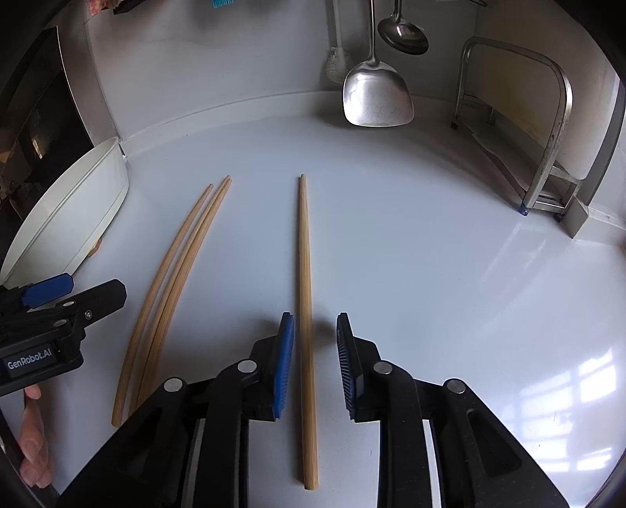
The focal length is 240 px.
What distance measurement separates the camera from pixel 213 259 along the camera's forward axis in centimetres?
16.9

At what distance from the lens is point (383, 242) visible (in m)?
0.165

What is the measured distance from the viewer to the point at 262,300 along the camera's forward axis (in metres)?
0.146

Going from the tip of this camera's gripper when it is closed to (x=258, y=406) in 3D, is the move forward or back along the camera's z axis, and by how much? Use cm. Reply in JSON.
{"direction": "back", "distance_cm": 6.5}

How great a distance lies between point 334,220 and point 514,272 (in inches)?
5.92

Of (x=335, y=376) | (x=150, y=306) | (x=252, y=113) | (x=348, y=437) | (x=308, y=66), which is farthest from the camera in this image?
(x=252, y=113)

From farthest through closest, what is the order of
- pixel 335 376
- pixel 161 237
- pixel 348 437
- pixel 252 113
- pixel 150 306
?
pixel 252 113
pixel 161 237
pixel 150 306
pixel 335 376
pixel 348 437

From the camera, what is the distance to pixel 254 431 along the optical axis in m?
0.100

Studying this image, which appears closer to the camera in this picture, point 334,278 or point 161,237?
point 334,278

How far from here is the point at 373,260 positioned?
0.156 metres

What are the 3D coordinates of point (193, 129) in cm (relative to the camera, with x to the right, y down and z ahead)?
(-22.2, -25.3, 35.1)

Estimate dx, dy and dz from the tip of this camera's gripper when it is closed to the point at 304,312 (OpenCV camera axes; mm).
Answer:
(-6, -10, 9)

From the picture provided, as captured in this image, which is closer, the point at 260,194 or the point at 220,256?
the point at 220,256

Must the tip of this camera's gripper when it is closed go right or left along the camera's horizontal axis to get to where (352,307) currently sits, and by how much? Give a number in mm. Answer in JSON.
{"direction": "right", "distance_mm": 21}

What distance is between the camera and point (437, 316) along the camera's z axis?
0.422 ft

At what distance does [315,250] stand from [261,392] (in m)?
0.110

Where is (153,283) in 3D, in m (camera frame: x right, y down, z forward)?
(-0.123, 0.013, 0.156)

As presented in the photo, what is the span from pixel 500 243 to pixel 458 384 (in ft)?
0.500

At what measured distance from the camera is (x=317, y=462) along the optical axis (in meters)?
0.089

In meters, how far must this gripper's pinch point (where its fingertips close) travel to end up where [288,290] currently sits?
0.034

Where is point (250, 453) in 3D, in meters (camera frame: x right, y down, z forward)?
(-0.032, 0.095, 0.092)

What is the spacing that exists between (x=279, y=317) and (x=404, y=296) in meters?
0.077

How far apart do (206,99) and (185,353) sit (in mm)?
410

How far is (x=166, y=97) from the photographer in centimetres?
29.7

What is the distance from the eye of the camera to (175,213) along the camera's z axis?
0.210m

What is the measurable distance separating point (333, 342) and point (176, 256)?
0.459 feet
